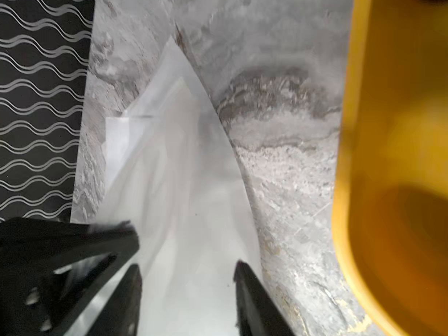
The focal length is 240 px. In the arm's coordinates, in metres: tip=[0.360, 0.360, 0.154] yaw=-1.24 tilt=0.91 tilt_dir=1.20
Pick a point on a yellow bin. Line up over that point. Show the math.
Yellow bin: at (441, 215)
Spot straight below the gripper: (314, 217)
Error right in the picture ≈ 0.072 m
Error up in the picture ≈ 0.013 m
Picture right, in the arm's axes = (cos(yaw), sin(yaw)) = (cos(-1.24), sin(-1.24)) = (0.325, -0.946)
Picture up, in the arm's axes = (-sin(yaw), cos(yaw)) = (0.946, 0.325)
Move = error right × picture right + error up × picture up = 0.072 × (0.325, -0.946) + 0.013 × (0.946, 0.325) = (0.036, -0.064) m
Target = tip + move = (0.360, 0.360) + (0.036, -0.064) = (0.396, 0.296) m
Length of the move = √(0.036² + (-0.064)²) = 0.073 m
Lined up before the move (within 0.02 m)? 0.073 ≥ 0.02, so no
